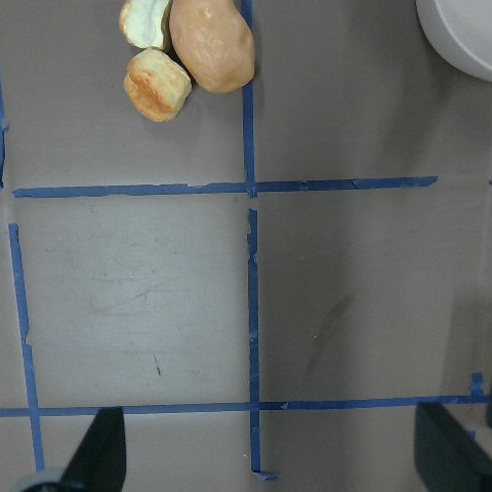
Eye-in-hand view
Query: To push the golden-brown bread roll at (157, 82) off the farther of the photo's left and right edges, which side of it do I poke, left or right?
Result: left
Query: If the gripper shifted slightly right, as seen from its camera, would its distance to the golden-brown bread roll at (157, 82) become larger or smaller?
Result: larger
